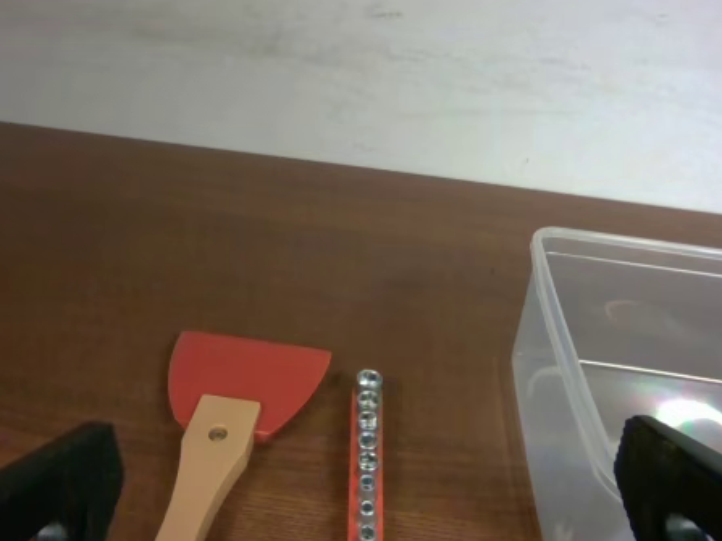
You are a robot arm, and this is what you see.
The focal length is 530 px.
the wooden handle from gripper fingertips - 0.21 m.
